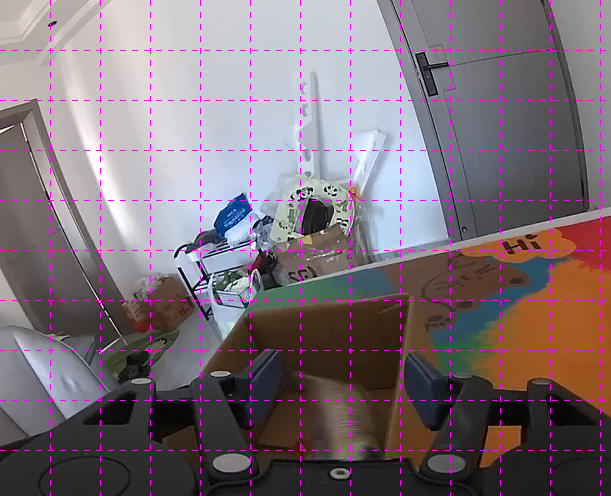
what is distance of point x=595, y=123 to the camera About 124 cm
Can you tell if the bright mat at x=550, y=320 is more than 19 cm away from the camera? Yes
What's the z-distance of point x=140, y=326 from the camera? About 249 cm
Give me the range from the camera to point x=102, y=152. About 223 cm
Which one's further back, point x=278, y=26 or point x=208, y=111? Point x=208, y=111
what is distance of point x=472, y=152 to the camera About 168 cm
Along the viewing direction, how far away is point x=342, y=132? About 181 cm
